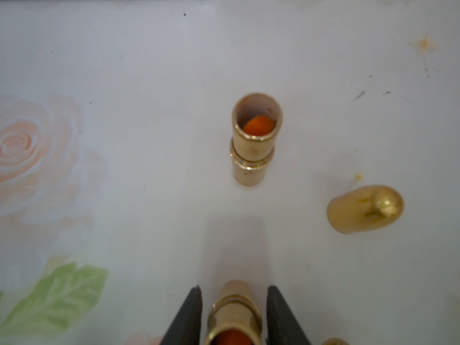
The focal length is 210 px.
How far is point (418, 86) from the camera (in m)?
0.136
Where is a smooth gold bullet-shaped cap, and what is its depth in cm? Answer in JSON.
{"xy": [368, 208], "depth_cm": 8.7}
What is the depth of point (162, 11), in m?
0.158
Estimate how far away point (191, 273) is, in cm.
11.3
